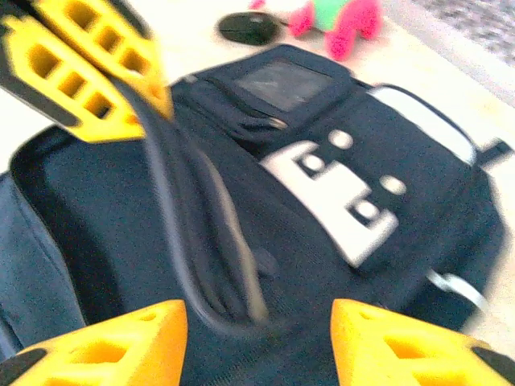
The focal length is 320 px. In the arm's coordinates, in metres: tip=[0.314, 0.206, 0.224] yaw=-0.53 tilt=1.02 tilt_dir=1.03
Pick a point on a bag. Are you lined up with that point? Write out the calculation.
Bag: at (322, 160)
Where the gripper would land if lowered straight down: (255, 355)
Error right in the picture ≈ 0.058 m
Error up in the picture ≈ 0.154 m
Picture right, in the arm's axes = (cos(yaw), sin(yaw)) = (cos(-0.53), sin(-0.53)) = (0.863, -0.506)
Picture up, in the arm's axes = (-sin(yaw), cos(yaw)) = (0.506, 0.863)
Move = error right × picture right + error up × picture up = 0.058 × (0.863, -0.506) + 0.154 × (0.506, 0.863) = (0.128, 0.104) m
Target = tip + move = (0.314, 0.206) + (0.128, 0.104) = (0.442, 0.310) m
Distance to move = √(0.128² + 0.104²) = 0.165 m
Lined up (within 0.02 m)? 0.165 ≥ 0.02, so no
